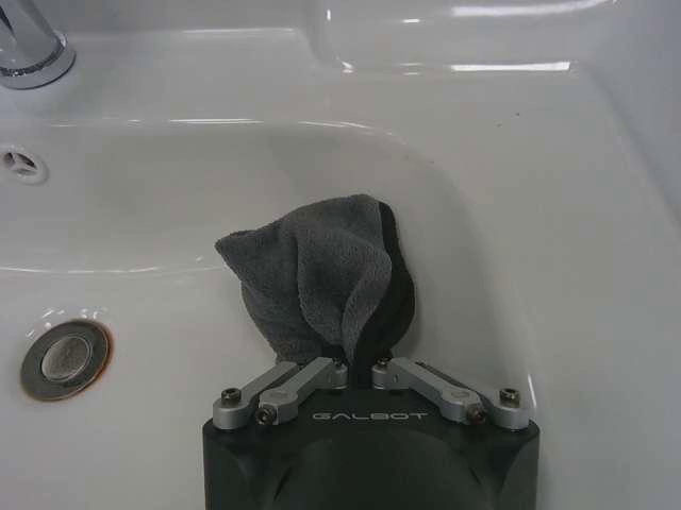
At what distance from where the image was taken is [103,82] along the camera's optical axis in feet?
0.811

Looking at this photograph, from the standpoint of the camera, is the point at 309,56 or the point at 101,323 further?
the point at 101,323

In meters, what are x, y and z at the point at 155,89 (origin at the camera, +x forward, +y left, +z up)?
(0.245, 0.107, 0.101)

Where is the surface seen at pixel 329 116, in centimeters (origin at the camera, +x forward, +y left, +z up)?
(23.0, 0.3, 7.9)

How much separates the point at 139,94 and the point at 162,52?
3.4cm

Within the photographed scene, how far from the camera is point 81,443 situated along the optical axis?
0.255 meters

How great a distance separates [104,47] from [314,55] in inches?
5.26

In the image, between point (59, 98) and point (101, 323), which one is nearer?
point (59, 98)

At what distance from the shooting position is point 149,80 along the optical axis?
9.76 inches

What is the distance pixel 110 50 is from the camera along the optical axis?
10.16 inches

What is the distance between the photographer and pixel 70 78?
0.810 ft

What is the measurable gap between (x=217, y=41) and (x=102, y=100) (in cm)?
7.9

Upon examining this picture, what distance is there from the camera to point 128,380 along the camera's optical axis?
0.898 ft

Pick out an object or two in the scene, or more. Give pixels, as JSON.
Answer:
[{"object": "washbasin", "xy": [501, 171]}]

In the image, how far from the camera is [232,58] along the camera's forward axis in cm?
25.4

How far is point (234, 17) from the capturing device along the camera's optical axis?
265 mm

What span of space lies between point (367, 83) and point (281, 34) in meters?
0.067

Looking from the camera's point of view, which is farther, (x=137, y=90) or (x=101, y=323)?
(x=101, y=323)
